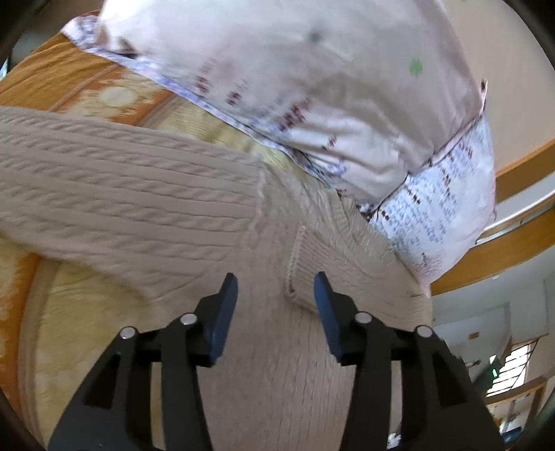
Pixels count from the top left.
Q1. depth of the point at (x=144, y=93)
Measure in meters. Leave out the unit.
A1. 0.164

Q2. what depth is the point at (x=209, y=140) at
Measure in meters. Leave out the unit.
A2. 0.202

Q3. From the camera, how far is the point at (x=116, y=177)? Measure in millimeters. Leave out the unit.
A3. 127

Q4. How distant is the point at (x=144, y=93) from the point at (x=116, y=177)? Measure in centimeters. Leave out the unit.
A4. 11.5

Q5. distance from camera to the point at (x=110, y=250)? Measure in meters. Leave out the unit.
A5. 0.109

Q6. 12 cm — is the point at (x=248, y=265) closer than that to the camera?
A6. No

